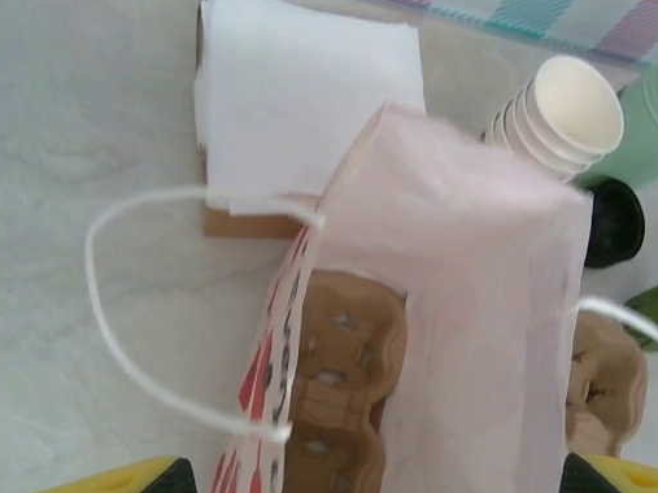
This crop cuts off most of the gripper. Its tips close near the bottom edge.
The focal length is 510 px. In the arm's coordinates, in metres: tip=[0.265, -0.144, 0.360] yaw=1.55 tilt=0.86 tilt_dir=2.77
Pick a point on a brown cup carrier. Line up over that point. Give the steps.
Brown cup carrier: at (330, 431)
Where the gripper would land: (269, 476)
Gap right in the image ≈ 0.084 m
Gap up in the image ≈ 0.031 m
Image right, in the arm's axes = (cos(yaw), sin(yaw)) = (cos(1.55), sin(1.55)) = (0.021, 1.000)
Image up, in the arm's axes = (-sin(yaw), cos(yaw)) = (-1.000, 0.021)
Move = gap right × image right + gap up × image up = 0.084 × (0.021, 1.000) + 0.031 × (-1.000, 0.021) = (-0.029, 0.085) m
Target = tip + move = (0.265, -0.144) + (-0.029, 0.085) = (0.236, -0.059) m
Distance to move = √((-0.029)² + 0.085²) = 0.090 m
Lined up before moving (within 0.02 m)? 0.090 ≥ 0.02, so no
